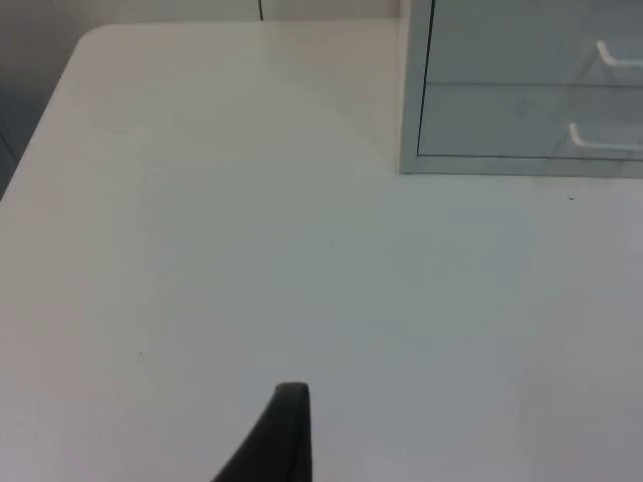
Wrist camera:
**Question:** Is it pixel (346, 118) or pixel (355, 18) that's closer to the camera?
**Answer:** pixel (346, 118)

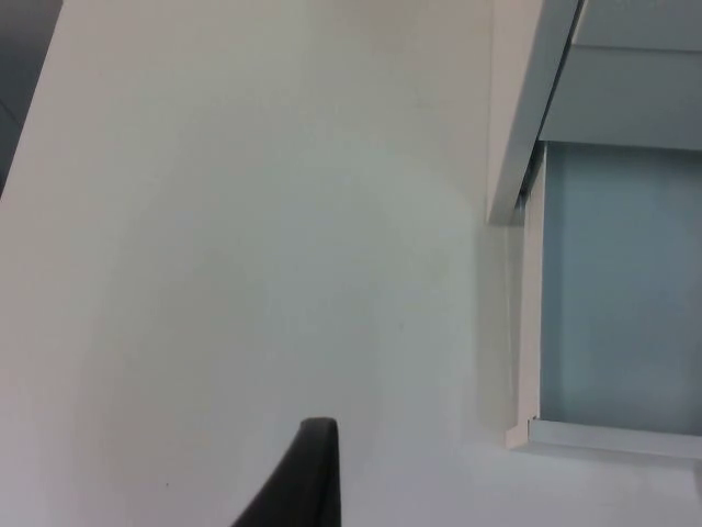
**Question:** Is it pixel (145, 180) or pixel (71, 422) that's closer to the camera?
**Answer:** pixel (71, 422)

